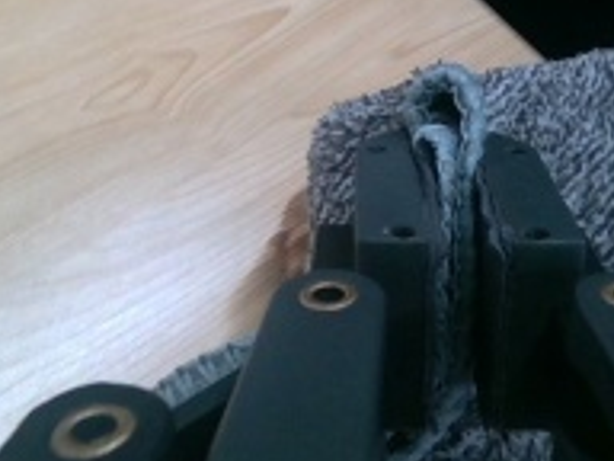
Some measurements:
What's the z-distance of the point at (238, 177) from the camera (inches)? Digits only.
11.4
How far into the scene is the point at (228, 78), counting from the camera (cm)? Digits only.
31.6
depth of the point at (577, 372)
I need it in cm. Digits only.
7.6
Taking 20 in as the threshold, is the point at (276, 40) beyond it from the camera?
no
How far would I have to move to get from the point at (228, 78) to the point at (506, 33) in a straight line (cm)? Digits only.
22.0
